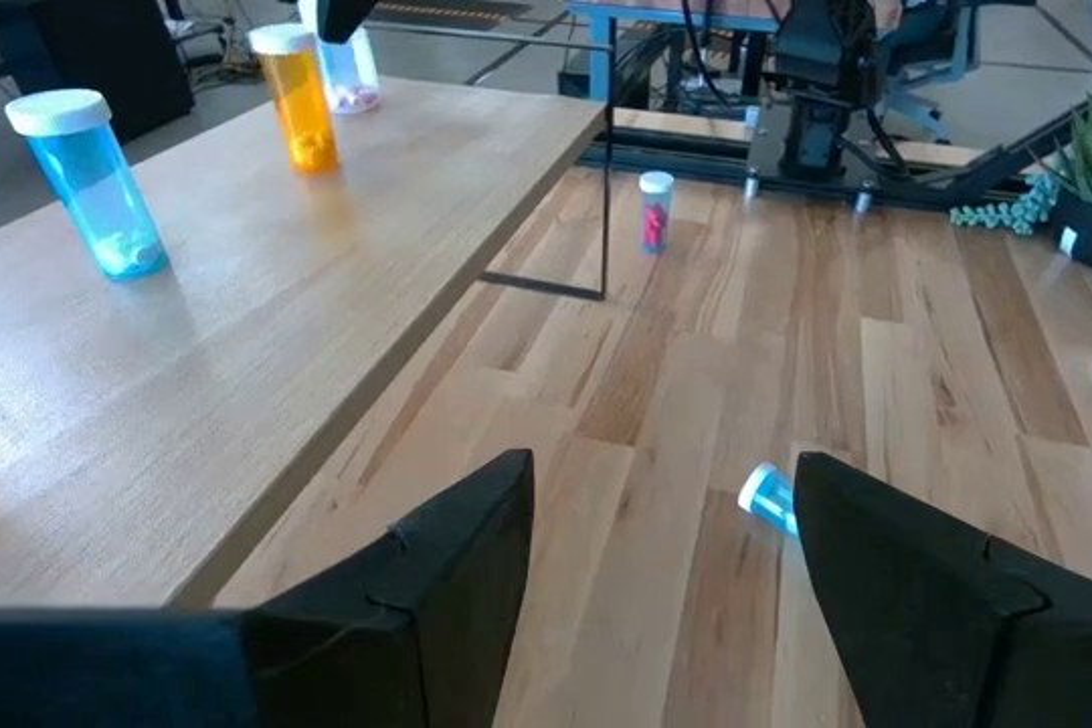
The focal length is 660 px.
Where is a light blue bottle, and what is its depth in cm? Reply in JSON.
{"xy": [57, 118], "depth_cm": 20.7}
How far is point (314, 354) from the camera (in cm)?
21.2
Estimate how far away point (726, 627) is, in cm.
29.8
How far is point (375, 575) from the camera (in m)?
0.064
